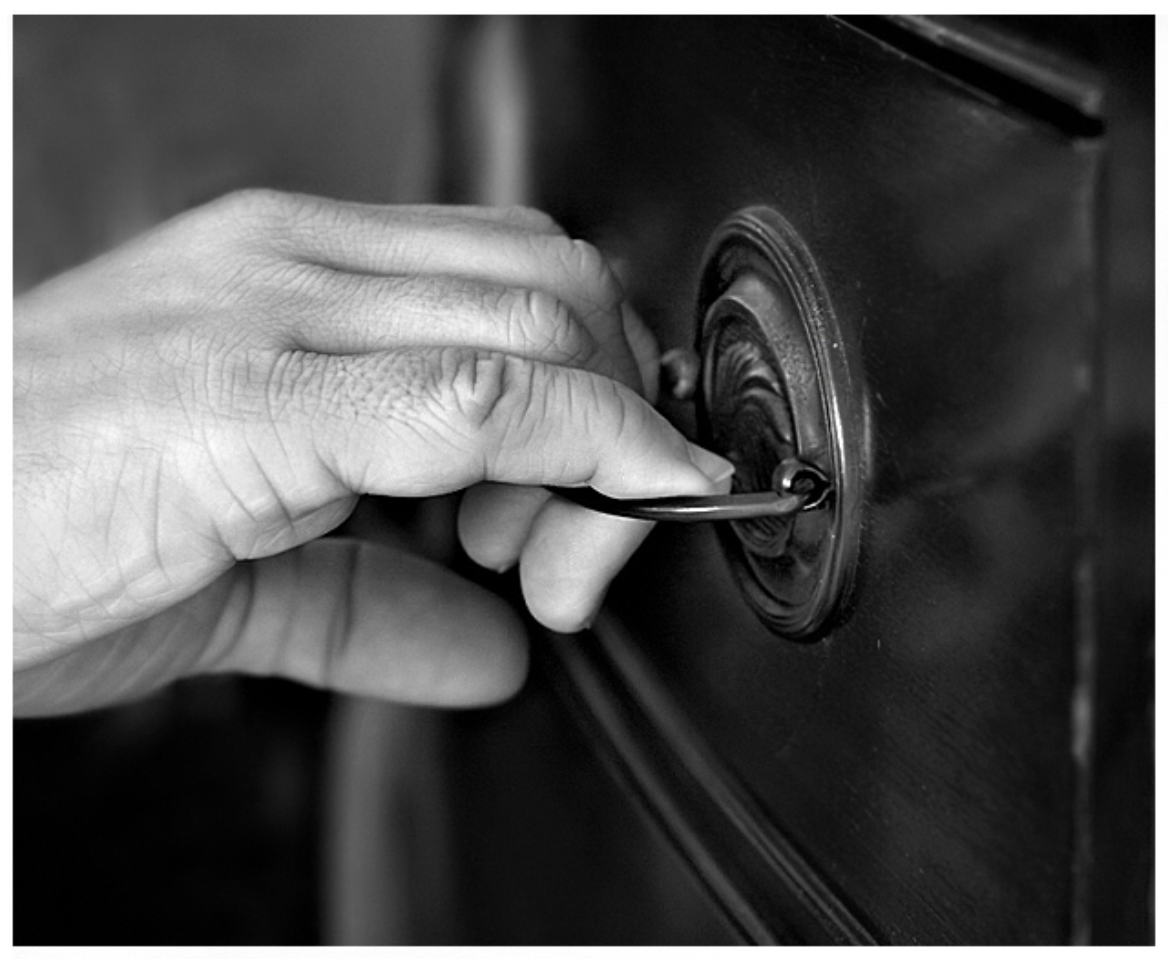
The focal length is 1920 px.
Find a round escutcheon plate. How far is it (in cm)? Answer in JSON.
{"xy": [782, 419], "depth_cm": 29.4}
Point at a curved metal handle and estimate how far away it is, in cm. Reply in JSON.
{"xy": [727, 506], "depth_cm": 28.7}
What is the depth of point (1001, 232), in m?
0.24
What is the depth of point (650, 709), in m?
0.36
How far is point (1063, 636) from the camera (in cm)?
23.4
